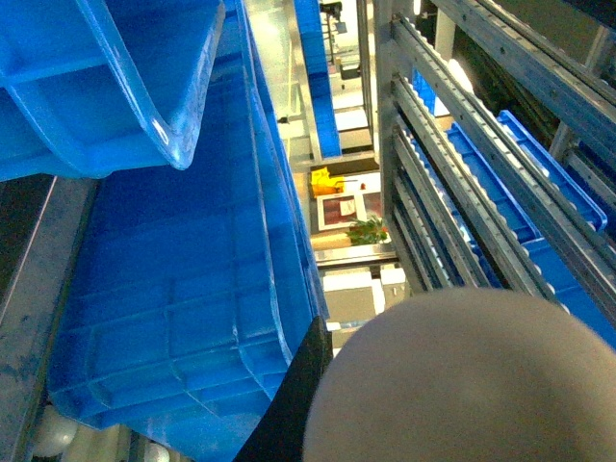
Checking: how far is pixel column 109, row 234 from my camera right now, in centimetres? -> 33.4 cm
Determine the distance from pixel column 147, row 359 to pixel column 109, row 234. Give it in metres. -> 0.130 m
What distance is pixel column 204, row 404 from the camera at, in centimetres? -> 29.5 cm
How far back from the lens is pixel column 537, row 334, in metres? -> 0.067 m
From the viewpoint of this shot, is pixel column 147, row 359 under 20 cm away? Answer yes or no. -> No
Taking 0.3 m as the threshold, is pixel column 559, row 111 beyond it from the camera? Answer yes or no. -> Yes
